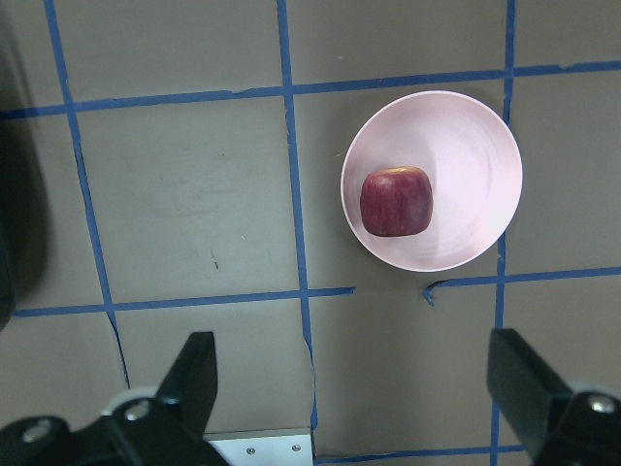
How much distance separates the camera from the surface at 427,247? about 20.6 inches
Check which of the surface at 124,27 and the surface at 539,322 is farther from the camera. the surface at 539,322
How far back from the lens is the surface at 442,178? about 20.1 inches
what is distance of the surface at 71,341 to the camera about 22.1 inches
